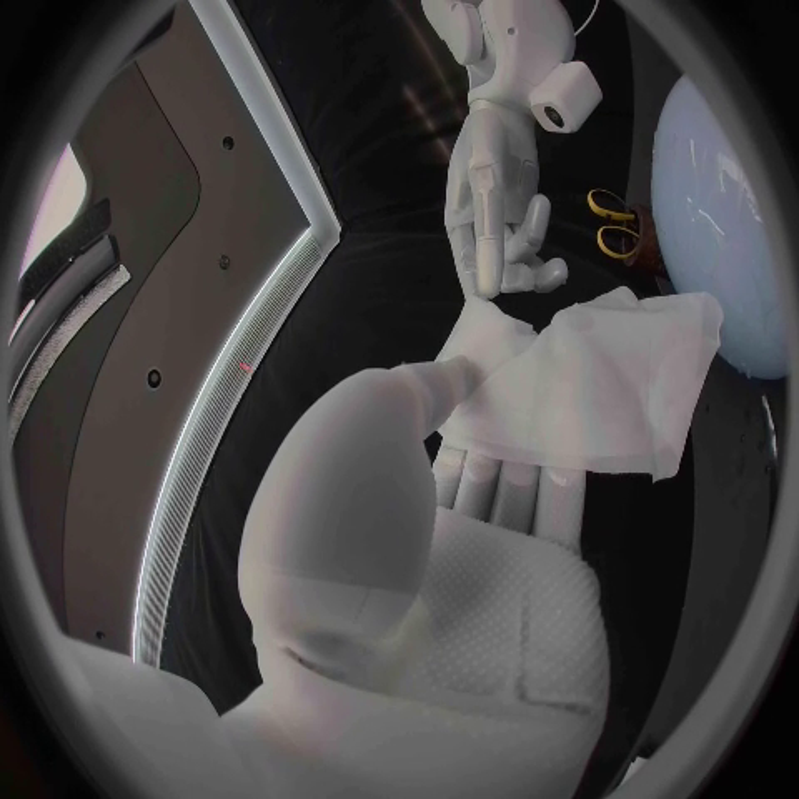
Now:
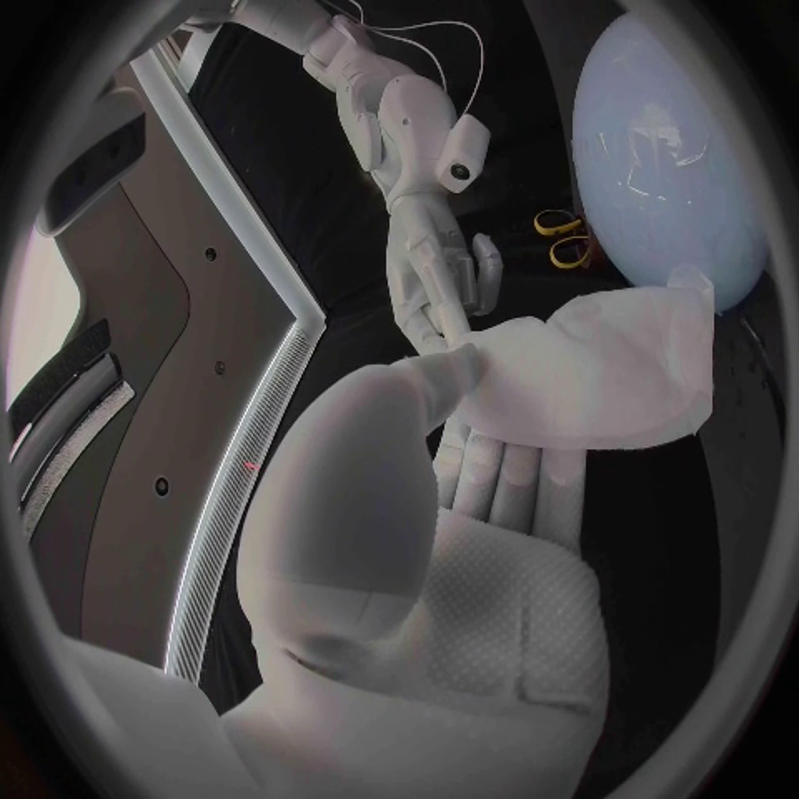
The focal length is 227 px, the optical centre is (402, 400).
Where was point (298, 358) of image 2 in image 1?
[307, 266]
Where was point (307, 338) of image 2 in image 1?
[318, 247]
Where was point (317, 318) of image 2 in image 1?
[332, 229]
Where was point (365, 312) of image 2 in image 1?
[384, 233]
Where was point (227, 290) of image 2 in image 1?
[241, 183]
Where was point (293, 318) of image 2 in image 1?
[307, 224]
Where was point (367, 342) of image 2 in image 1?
[381, 264]
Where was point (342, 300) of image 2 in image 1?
[361, 216]
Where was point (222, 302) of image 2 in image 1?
[234, 194]
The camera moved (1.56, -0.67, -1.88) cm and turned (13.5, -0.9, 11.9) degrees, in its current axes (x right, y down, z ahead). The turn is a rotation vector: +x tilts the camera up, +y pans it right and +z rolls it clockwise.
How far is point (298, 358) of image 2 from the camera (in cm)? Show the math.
Same point in image 1: (307, 266)
Lens distortion: too large to triangulate
Depth by eye ≈ 140.5 cm
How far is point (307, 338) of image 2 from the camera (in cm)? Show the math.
Same point in image 1: (318, 247)
Lens distortion: too large to triangulate
Depth by eye ≈ 147.4 cm
